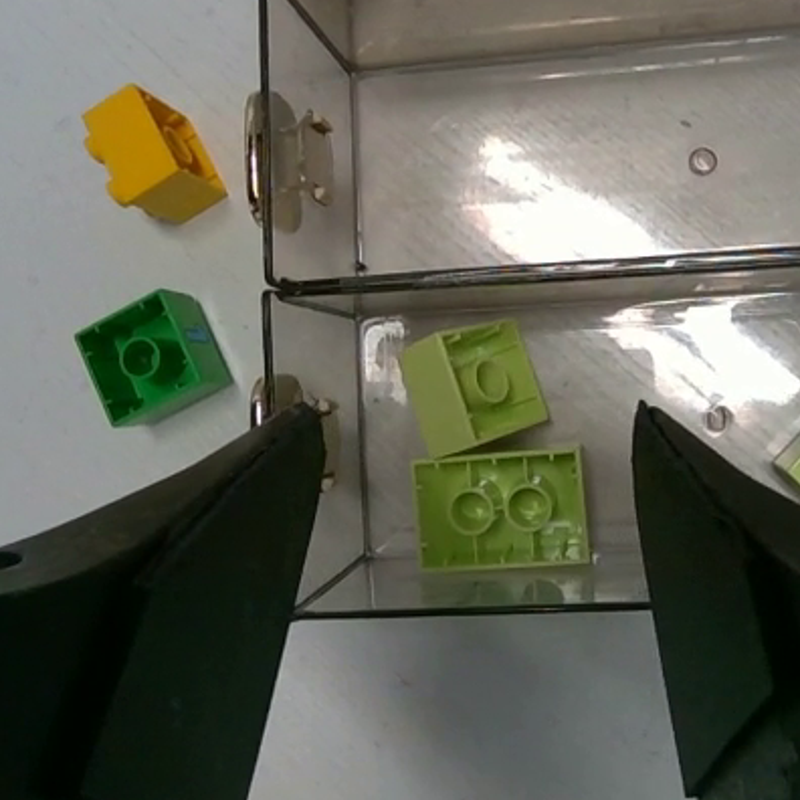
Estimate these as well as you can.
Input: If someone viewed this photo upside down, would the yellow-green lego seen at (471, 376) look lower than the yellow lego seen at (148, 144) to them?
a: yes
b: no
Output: b
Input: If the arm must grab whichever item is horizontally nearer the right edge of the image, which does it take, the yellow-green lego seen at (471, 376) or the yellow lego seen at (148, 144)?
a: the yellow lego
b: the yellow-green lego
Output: b
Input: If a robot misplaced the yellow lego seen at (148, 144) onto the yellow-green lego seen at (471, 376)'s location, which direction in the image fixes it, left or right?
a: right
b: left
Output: b
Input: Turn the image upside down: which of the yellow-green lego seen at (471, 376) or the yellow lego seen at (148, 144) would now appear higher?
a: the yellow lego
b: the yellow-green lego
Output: b
